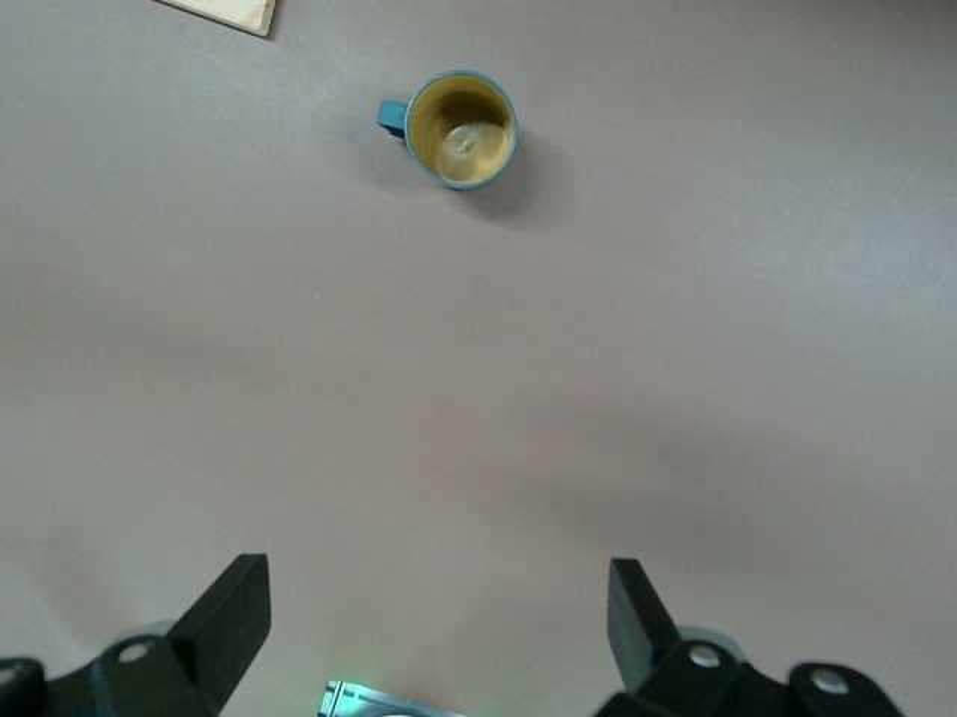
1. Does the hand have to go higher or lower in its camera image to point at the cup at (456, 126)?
To point right at the cup at (456, 126), the image-frame shift for the gripper is up.
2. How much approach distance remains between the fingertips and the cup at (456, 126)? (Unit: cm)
The approach-axis offset between the TCP and the cup at (456, 126) is 37.5 cm.
